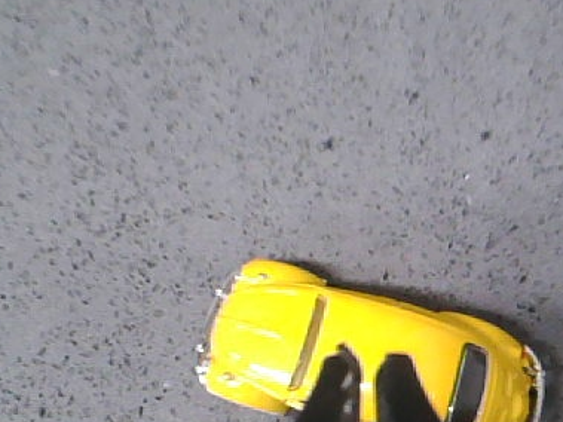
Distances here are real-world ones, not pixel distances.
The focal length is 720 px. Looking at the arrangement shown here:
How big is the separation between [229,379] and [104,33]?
16.2cm

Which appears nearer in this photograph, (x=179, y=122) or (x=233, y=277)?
(x=233, y=277)

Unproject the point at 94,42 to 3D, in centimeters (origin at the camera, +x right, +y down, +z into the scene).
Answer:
(-7.8, -7.1, 31.7)

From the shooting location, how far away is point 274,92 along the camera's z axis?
293 mm

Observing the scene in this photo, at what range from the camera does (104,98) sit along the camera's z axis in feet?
1.007

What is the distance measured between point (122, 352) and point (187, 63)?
0.118 meters

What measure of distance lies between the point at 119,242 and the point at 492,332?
0.468 ft

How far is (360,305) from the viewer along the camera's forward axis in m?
0.225

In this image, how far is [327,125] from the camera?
28.4 centimetres

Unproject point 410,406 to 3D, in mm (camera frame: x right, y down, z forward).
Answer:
(17, 25, 94)

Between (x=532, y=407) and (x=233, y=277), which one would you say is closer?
(x=532, y=407)

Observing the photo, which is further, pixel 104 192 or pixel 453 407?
pixel 104 192

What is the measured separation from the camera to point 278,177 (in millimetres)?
281

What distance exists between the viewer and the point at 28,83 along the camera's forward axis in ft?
1.037

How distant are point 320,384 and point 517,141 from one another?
0.192m

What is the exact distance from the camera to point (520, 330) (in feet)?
0.805

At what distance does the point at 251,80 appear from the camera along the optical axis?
297 mm

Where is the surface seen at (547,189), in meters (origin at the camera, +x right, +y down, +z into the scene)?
(0.097, -0.008, 0.258)

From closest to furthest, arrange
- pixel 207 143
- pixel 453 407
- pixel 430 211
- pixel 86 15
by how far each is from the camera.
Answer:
pixel 453 407, pixel 430 211, pixel 207 143, pixel 86 15

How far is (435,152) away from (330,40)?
0.066m

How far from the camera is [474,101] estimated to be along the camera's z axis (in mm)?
275

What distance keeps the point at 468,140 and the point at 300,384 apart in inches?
4.44

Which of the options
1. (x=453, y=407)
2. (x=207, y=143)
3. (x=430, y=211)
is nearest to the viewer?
(x=453, y=407)
